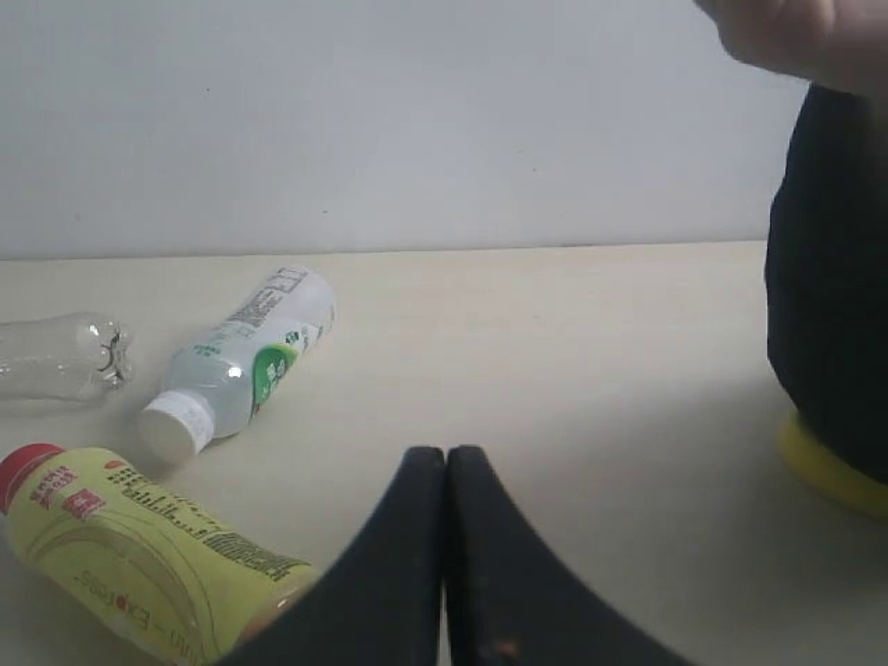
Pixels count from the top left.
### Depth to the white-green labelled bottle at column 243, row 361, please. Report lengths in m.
The white-green labelled bottle at column 243, row 361 sits about 0.437 m away.

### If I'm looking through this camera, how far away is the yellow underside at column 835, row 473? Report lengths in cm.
Roughly 38.4 cm from the viewpoint.

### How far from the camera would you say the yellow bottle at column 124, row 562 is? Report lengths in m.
0.293 m.

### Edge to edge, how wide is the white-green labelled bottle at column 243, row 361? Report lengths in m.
About 0.060 m, judging by the image.

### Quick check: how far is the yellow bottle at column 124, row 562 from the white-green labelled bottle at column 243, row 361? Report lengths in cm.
Straight line: 16.2 cm.

